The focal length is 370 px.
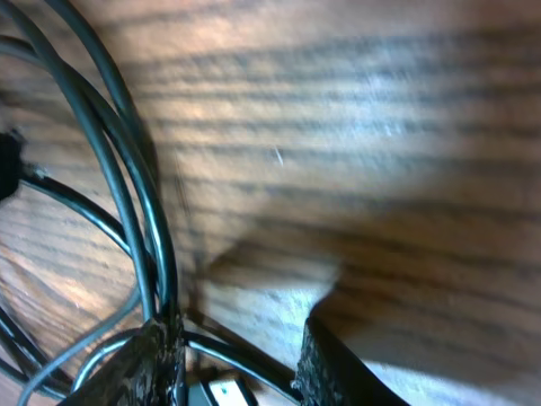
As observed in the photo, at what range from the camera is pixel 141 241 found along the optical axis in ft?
0.313

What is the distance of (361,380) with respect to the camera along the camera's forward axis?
2.51 inches

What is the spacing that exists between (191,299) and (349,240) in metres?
0.055

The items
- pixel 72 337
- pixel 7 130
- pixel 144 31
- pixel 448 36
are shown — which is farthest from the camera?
pixel 72 337

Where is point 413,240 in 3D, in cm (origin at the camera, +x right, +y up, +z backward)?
(3.0, -0.8, -7.9)

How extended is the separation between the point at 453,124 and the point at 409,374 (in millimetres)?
59

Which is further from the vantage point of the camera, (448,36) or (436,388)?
(436,388)

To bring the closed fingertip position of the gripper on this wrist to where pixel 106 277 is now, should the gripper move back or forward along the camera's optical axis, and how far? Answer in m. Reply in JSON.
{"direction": "forward", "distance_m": 0.031}

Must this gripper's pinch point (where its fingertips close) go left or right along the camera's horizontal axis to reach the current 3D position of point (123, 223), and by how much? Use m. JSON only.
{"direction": "left", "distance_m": 0.031}

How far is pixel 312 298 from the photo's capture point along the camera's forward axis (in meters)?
0.094

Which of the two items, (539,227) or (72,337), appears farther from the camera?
(72,337)

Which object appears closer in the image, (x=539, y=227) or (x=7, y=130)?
(x=539, y=227)

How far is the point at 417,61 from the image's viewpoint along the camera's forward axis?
0.068 meters

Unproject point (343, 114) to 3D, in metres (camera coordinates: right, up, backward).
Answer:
(0.015, 0.018, -0.076)

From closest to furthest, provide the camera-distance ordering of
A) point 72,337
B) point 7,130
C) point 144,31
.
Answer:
point 144,31, point 7,130, point 72,337

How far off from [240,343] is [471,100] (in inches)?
3.39

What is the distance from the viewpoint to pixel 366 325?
9.0 cm

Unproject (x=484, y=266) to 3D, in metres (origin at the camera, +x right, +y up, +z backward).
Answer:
(0.042, -0.013, -0.075)

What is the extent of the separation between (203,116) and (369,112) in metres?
0.039

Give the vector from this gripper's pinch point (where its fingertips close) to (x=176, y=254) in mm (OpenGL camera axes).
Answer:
(-21, 19, -13)

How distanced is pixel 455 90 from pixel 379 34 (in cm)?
1.7

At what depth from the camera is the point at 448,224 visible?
7.5cm

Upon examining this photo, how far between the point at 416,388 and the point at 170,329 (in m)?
0.061

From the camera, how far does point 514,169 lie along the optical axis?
0.068 metres

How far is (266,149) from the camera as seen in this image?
3.35 inches

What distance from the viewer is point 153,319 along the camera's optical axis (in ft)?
0.274

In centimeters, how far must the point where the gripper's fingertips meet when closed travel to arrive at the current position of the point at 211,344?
2.2
